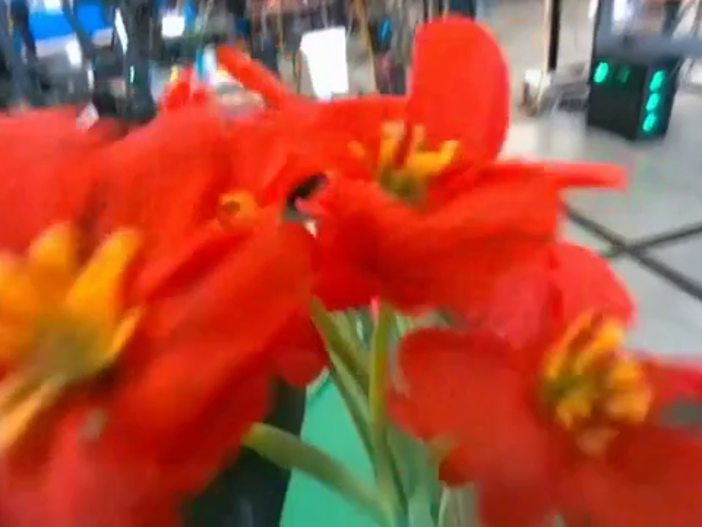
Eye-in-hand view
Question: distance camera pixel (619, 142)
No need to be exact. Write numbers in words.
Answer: Two hundred ninety-four centimetres.

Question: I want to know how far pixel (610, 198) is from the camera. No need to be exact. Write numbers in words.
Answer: Two hundred thirty-nine centimetres.

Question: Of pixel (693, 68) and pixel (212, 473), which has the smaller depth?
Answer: Pixel (212, 473).

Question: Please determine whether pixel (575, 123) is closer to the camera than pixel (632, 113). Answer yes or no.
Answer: No.

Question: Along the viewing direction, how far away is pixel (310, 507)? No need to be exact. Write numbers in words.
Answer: Thirty-three centimetres.

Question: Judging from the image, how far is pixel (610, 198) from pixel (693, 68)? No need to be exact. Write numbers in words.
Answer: One hundred forty-three centimetres.

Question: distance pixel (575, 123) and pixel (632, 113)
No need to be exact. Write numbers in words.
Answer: Fifty centimetres.

